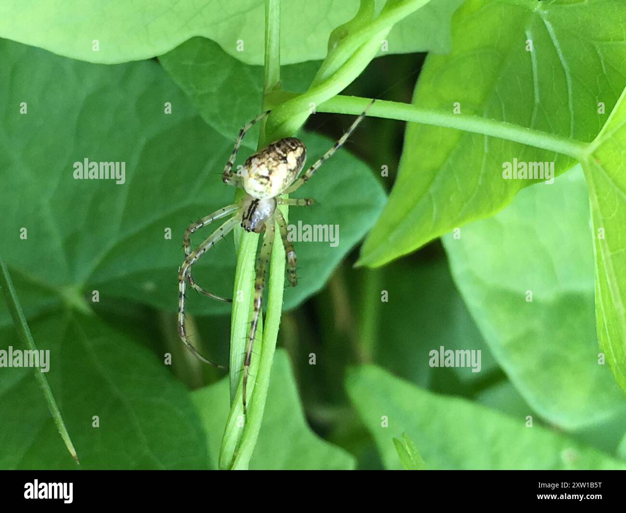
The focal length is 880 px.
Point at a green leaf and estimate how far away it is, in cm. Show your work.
Pixel: (273, 425)
Edge pixels: (195, 391), (353, 466)
Size in pixels = √((353 - 195)² + (466 - 391)²) = 175 px
True size ≈ 1.5 cm
Depth = focal length × true size / size in pixels = 880 × 1.5 / 175 = 7.5 cm
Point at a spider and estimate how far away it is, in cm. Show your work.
Pixel: (256, 218)
Edge pixels: (196, 356), (371, 102)
Size in pixels = √((371 - 196)² + (356 - 102)²) = 308 px
True size ≈ 2.2 cm
Depth = focal length × true size / size in pixels = 880 × 2.2 / 308 = 6.3 cm
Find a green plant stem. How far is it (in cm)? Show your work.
Pixel: (456, 122)
Edge pixels: (319, 105), (586, 147)
Size in pixels = √((586 - 319)² + (147 - 105)²) = 270 px
True size ≈ 1.7 cm
Depth = focal length × true size / size in pixels = 880 × 1.7 / 270 = 5.5 cm
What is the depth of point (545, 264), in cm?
7.8
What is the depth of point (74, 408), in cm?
7.2
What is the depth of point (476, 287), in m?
0.076
